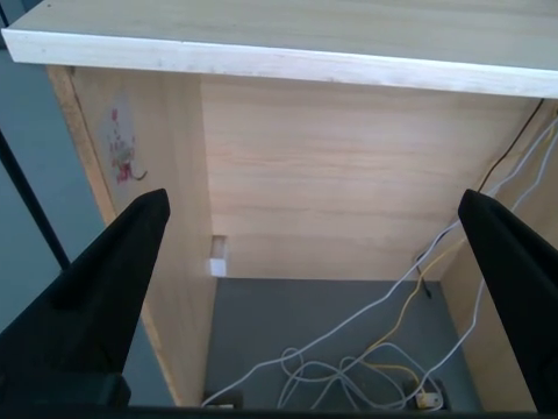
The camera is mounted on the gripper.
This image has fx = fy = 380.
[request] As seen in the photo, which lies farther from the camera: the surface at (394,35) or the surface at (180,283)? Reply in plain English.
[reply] Of the surface at (394,35) and the surface at (180,283), the more distant from the viewpoint is the surface at (180,283).
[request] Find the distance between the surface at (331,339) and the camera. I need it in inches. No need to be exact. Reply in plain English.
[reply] The depth at the surface at (331,339) is 43 in.
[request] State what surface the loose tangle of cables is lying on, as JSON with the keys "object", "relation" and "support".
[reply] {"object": "tangle of cables", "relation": "on", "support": "grey floor"}
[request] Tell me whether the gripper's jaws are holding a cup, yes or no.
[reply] No, there's nothing between them.
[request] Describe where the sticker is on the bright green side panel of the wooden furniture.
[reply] The panel is light wood-coloured, not green; the sticker is on its upper part.
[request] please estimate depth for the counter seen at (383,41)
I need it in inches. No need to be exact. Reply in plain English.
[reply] The camera sees the counter seen at (383,41) at a depth of 9 in.
